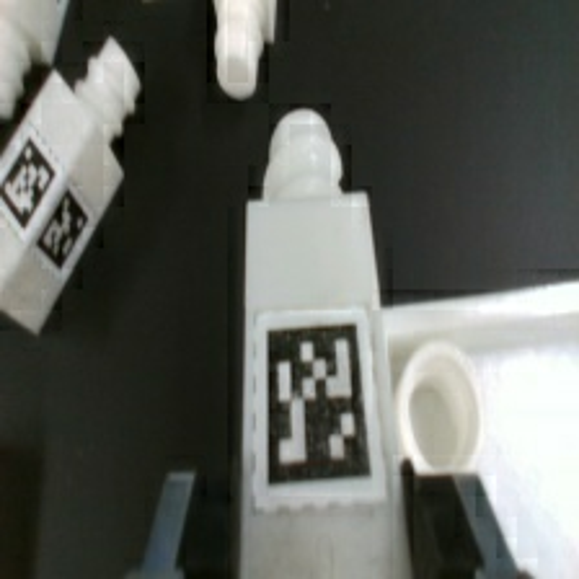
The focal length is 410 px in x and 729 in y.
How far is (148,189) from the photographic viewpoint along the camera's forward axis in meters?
0.213

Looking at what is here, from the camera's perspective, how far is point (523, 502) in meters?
0.174

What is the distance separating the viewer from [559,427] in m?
0.179

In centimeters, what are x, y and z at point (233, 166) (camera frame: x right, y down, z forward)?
(-3.1, -3.5, 21.3)

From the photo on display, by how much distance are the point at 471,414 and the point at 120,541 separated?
0.151 metres

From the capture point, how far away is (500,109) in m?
0.211

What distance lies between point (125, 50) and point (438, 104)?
0.567 feet

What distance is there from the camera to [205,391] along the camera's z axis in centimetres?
19.1

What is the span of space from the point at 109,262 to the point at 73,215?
0.020 metres

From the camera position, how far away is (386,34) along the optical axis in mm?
224

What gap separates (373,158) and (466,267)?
54mm

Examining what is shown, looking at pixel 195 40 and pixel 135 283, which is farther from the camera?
pixel 195 40

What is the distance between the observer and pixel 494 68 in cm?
21.6

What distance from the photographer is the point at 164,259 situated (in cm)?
20.5

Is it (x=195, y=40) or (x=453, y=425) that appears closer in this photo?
(x=453, y=425)

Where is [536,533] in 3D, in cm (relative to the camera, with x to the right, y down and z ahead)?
(10.2, 5.9, 17.1)

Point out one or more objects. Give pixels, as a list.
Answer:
- leg [316,324]

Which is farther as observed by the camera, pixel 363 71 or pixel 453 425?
pixel 363 71
